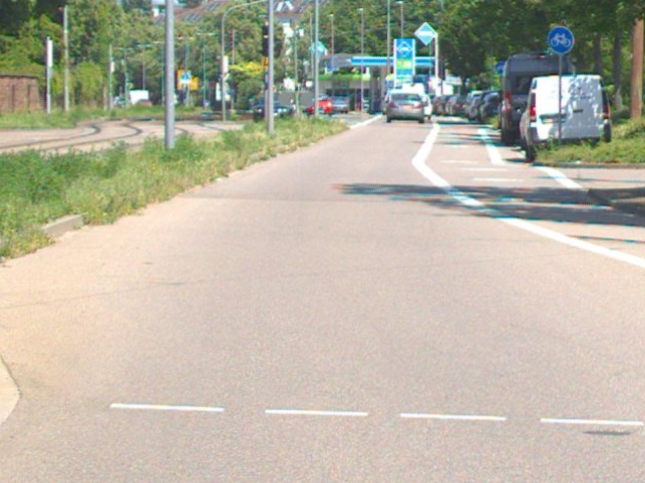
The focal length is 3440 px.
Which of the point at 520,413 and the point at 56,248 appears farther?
the point at 56,248

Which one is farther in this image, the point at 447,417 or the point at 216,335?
the point at 216,335

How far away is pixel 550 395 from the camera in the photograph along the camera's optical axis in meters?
18.2

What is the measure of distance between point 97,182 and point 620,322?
1589 centimetres

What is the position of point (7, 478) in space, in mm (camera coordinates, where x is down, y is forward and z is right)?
(938, 13841, -1249)

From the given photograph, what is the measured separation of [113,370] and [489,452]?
384cm

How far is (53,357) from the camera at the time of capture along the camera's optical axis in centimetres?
1933

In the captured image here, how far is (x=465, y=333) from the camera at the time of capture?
876 inches

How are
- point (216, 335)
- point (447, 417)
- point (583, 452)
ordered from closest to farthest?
point (583, 452), point (447, 417), point (216, 335)

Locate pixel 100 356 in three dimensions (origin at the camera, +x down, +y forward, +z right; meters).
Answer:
(0.64, 19.45, -1.24)

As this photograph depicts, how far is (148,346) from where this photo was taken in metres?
20.4

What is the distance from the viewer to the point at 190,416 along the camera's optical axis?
16.5m

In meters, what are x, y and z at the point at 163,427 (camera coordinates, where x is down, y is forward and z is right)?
(0.85, 15.94, -0.73)

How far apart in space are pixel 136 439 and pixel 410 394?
9.01ft

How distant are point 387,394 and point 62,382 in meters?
1.68

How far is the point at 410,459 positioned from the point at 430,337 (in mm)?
7055

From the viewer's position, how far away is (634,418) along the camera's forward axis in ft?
55.8

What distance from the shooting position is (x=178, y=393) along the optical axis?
17660 mm

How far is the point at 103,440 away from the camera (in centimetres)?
1535

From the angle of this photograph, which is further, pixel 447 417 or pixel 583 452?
pixel 447 417

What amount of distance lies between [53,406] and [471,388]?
8.58 ft

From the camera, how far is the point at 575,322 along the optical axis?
23.6 m

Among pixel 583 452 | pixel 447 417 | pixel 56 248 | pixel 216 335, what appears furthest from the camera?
pixel 56 248
